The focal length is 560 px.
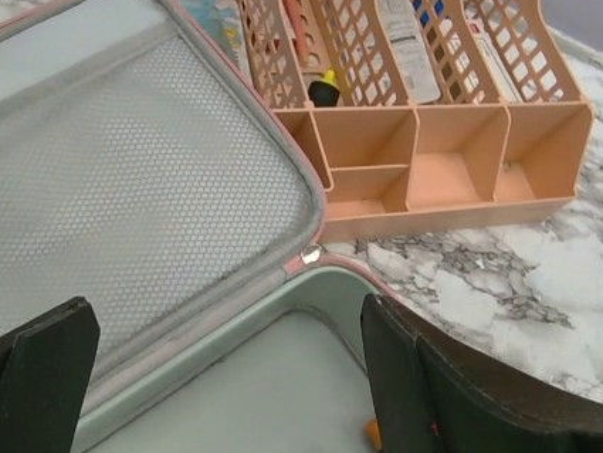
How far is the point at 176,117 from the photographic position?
32.8 cm

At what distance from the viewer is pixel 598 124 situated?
599 mm

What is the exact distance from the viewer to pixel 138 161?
31.4cm

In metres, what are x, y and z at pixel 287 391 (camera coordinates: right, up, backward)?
(-0.010, -0.109, -0.368)

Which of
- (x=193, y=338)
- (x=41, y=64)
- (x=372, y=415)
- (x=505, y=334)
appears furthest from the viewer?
(x=505, y=334)

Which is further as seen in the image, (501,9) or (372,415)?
(501,9)

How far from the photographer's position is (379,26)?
0.437 meters

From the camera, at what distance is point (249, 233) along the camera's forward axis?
0.312 meters

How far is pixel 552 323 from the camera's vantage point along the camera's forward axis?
18.45 inches

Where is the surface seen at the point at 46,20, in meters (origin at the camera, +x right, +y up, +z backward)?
(-0.160, 0.129, -0.337)

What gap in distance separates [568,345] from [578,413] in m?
0.437

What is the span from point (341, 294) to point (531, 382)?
0.276 meters

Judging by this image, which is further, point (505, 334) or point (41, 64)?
point (505, 334)

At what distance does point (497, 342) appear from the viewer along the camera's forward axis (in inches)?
17.49

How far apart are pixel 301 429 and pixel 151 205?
0.174 metres

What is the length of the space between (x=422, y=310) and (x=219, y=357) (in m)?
0.166

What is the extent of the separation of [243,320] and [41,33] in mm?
213

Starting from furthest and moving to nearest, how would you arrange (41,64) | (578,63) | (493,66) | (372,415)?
(578,63), (493,66), (372,415), (41,64)

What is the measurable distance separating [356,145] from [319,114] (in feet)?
0.202

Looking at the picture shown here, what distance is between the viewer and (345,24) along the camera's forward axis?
49.1 cm

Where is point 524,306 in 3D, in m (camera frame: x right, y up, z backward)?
(0.181, -0.065, -0.468)

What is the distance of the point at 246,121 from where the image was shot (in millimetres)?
338
